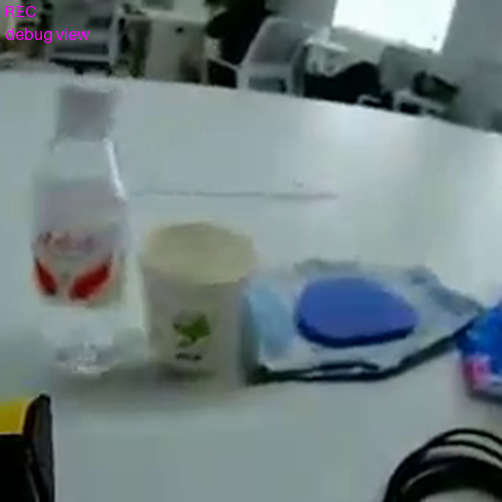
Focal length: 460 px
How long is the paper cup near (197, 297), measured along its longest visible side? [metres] It's 0.101 m long.
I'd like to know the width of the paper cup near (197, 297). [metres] That'd be about 0.055 m.
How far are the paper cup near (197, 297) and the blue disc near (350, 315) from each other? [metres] Estimated: 0.156 m.
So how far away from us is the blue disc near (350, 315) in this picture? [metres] The depth is 0.367 m.
